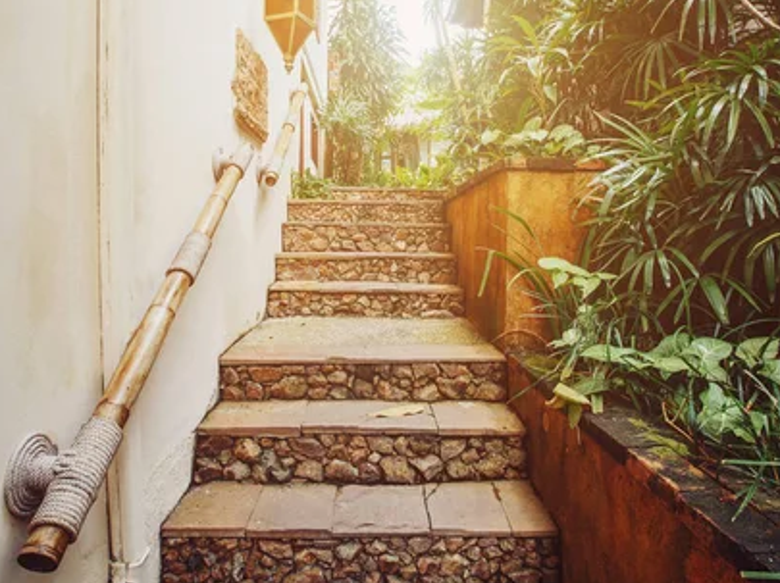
> As seen in the photo, which lies farther from the camera: the stone step near (355,539) or the spot at (517,172)?
the spot at (517,172)
> how far is the tiled stair tread near (359,510) from the hanging lantern near (289,6) in real life
Round it.
214 cm
> How far does the camera sit from the tiled stair tread near (359,510)? Round it.
159 cm
> Where along the depth axis is the pebble stone riser near (351,566), counting from the camera? Round it.
151 cm
> Given 500 cm, is the hanging lantern nearer the camera than that? True or false?
true
> For the spot at (613,385) and the spot at (667,12), which is farther from the camera?
the spot at (667,12)
